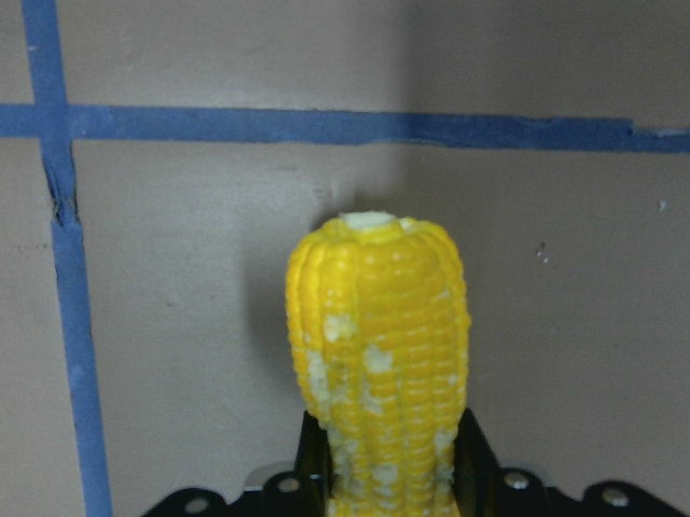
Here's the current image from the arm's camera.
**Question:** The spot at 170,327 is how far from the spot at 148,366 (inches)?
**Answer:** 0.7 in.

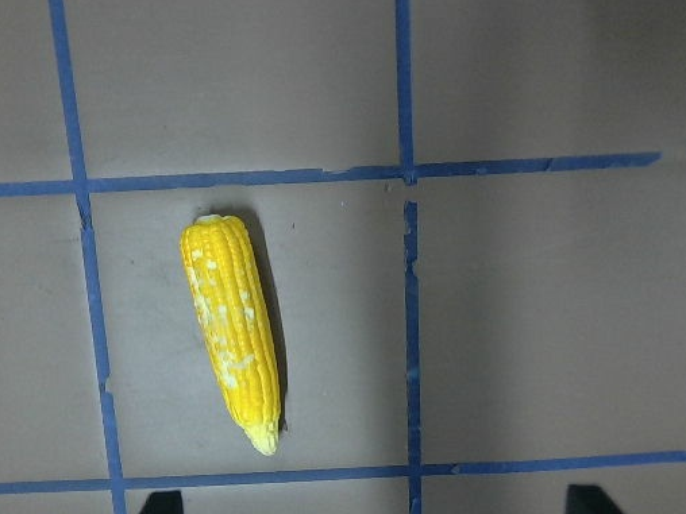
**Question:** The spot at 407,257 is how far from the spot at 70,266 (inches)?
**Answer:** 9.8 in.

